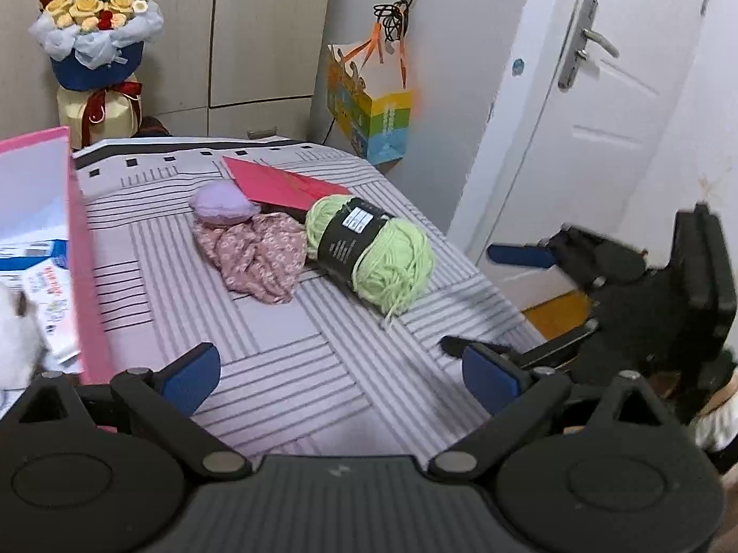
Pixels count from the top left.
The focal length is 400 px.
estimated width of the lilac puff (millimetres) = 48
lens-to-flower bouquet distance (millimetres) = 515
the red envelope or the colourful paper bag farther away = colourful paper bag
farthest of the white door and the lilac puff = white door
depth of the pink floral cloth (millimetres) = 335
